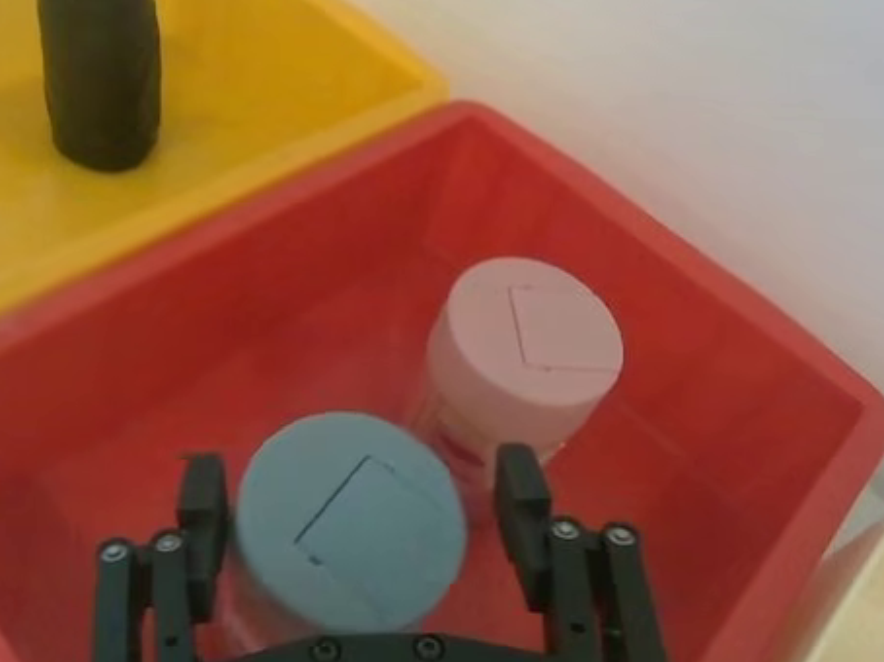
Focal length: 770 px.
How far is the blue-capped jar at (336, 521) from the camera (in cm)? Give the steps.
Real size ≈ 4.7 cm
Endpoints: (234, 521), (466, 521)
Size in the image = 466 − 234 = 232 px
Depth = focal length × real size / size in the image = 770 × 4.7 / 232 = 15.6 cm
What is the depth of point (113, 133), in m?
0.32
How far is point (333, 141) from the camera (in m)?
0.27
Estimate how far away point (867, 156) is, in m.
0.28
